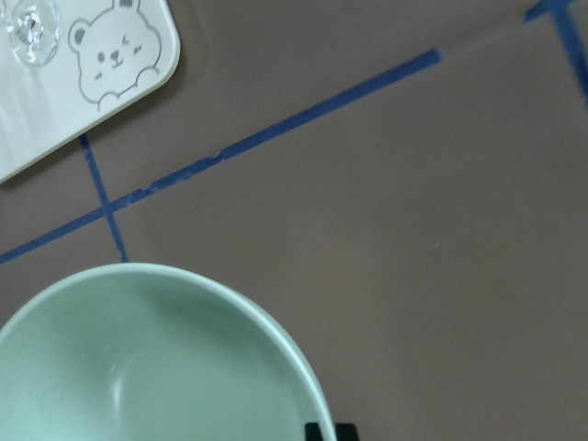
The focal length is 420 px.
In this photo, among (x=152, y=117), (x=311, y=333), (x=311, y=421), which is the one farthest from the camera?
(x=152, y=117)

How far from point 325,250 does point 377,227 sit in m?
0.04

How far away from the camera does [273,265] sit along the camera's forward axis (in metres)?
0.35

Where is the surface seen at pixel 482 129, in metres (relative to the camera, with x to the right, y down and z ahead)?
(0.125, -0.060, 0.283)

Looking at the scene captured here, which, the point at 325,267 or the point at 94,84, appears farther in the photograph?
the point at 94,84

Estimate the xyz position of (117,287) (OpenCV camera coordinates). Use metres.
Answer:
(-0.077, 0.029, 0.183)

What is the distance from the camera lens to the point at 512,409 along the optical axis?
0.956 feet

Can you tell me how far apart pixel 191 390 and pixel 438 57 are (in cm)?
25.6

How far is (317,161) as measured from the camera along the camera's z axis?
12.90 inches

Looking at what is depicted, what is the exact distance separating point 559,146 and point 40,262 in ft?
1.59

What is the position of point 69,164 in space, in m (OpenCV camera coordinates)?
(-0.226, -0.054, 0.424)

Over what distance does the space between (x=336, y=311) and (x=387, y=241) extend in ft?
0.23

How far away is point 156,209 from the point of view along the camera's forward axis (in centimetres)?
38.9

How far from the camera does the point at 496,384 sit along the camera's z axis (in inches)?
11.56

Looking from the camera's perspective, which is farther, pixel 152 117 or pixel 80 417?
pixel 152 117

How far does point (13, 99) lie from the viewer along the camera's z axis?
44.4 centimetres

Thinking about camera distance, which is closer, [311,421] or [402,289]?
[311,421]

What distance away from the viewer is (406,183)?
30.4 cm

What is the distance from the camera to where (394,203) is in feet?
1.01

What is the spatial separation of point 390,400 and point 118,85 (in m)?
0.36

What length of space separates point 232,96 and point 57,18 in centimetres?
21.1

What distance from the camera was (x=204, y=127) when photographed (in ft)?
1.19

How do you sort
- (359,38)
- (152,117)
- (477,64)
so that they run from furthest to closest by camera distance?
(152,117), (359,38), (477,64)
